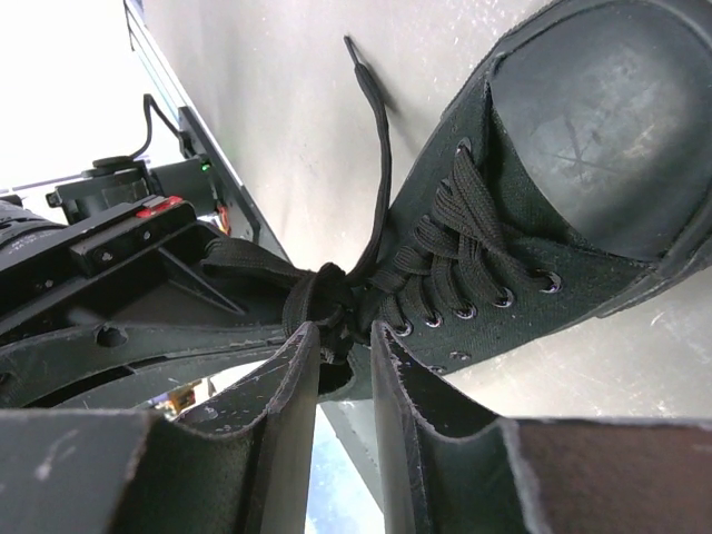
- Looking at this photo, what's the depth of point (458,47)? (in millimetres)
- around 172 millimeters
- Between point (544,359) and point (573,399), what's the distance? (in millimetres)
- around 20 millimeters
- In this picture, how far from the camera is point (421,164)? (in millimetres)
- around 169 millimeters
